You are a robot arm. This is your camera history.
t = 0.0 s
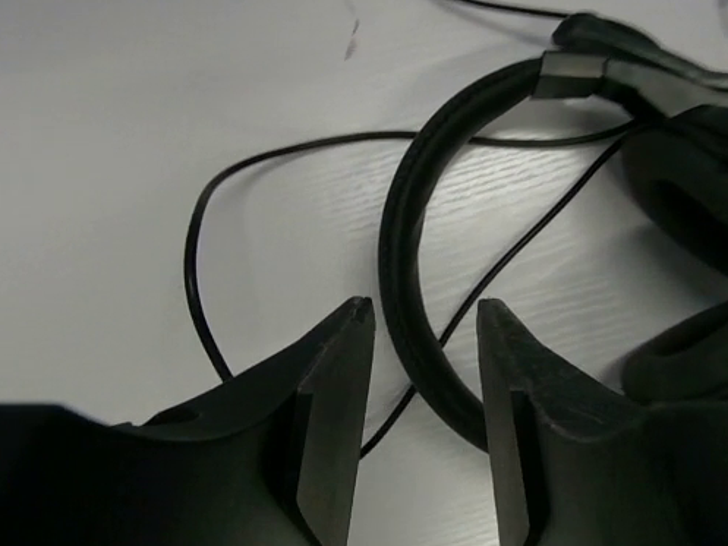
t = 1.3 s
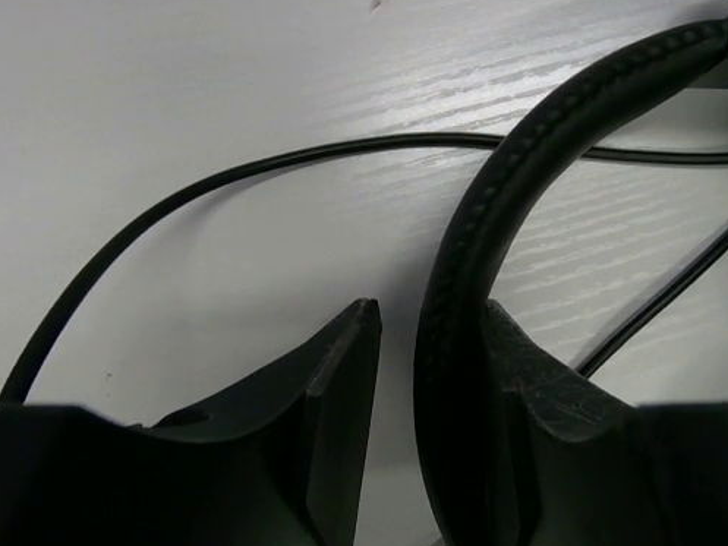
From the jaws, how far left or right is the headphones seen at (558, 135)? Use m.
0.028 to the right

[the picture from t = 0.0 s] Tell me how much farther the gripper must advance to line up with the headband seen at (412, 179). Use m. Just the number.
0.069

